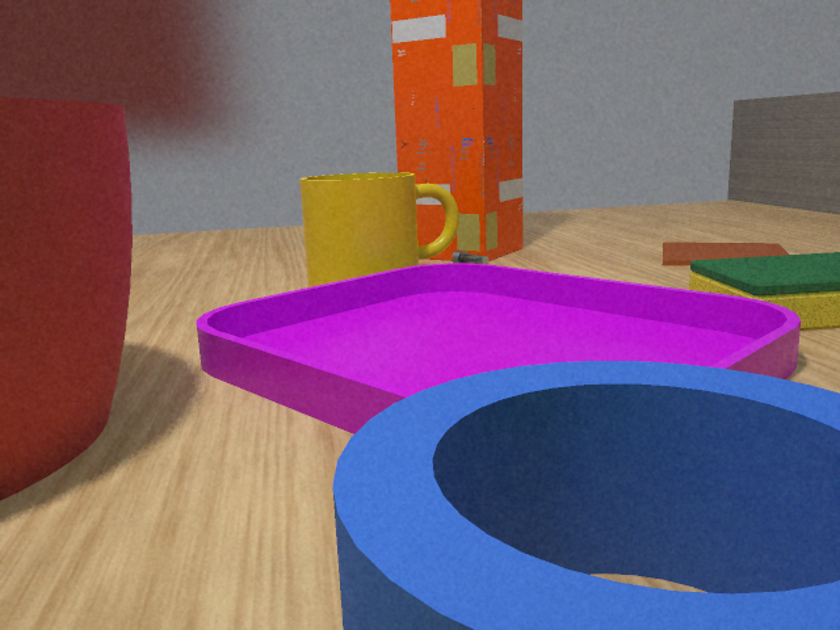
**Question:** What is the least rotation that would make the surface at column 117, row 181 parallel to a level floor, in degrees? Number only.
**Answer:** 86

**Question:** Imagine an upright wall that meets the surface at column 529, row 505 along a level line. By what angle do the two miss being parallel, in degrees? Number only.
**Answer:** 0

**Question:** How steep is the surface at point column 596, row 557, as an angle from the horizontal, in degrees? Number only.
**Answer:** 90

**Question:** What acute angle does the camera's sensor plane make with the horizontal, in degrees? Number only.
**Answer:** 76

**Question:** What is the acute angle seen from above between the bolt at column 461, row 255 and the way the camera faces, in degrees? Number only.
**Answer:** 42

